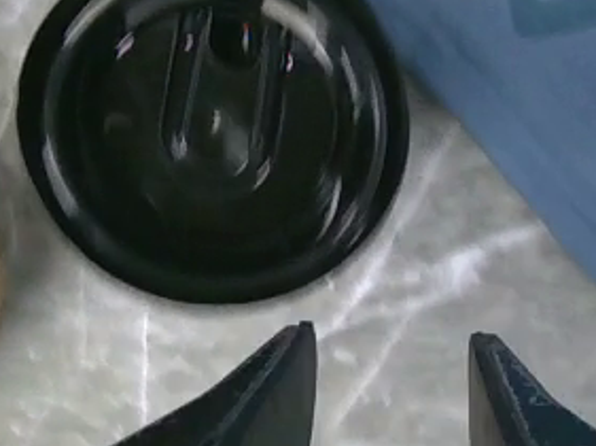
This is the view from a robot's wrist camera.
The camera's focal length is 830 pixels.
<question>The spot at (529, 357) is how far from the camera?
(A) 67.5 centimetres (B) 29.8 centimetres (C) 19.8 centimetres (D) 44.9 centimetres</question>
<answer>B</answer>
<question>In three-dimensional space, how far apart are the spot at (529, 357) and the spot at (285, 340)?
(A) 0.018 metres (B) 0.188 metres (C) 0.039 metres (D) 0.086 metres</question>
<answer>B</answer>
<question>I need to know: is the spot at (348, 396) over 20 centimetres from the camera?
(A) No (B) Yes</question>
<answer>B</answer>
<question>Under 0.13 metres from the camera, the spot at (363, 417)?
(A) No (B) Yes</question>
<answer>A</answer>
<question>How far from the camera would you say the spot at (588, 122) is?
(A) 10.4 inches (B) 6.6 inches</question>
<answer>A</answer>
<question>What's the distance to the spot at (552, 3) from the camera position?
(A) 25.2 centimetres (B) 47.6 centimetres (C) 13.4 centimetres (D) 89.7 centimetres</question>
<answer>A</answer>
